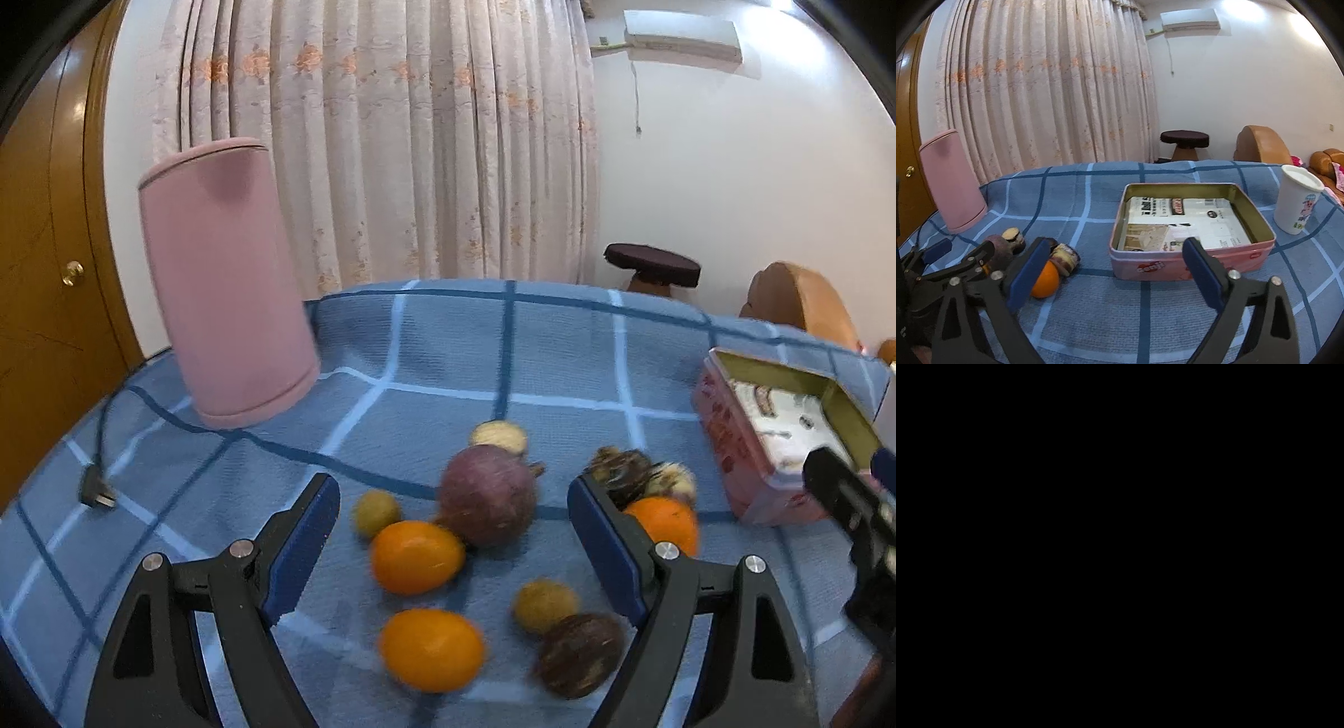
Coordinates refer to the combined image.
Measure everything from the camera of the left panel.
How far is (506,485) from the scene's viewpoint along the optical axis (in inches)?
5.63

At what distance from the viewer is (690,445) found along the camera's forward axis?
0.212 metres

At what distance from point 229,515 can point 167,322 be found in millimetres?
163

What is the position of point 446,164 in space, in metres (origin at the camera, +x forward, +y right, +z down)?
(1.114, -0.016, -0.837)

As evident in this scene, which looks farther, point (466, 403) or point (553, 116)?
point (553, 116)

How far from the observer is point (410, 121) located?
924 mm

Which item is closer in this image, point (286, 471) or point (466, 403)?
point (286, 471)

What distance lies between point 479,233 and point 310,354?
1142 millimetres

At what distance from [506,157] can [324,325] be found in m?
1.392

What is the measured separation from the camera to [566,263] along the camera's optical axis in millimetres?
2053

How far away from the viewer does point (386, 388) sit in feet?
0.960

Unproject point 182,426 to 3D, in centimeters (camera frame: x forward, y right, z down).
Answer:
(24.8, -25.0, 3.7)

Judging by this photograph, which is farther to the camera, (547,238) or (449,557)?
(547,238)

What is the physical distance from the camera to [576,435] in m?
0.233

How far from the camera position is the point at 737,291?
1.722 metres

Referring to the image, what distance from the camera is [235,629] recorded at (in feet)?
0.143

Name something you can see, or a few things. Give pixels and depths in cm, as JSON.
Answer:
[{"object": "tall pink cylinder", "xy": [225, 280], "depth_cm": 20.4}, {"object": "purple round fruit", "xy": [485, 497], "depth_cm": 14.1}]

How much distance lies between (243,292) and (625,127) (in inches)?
104.15
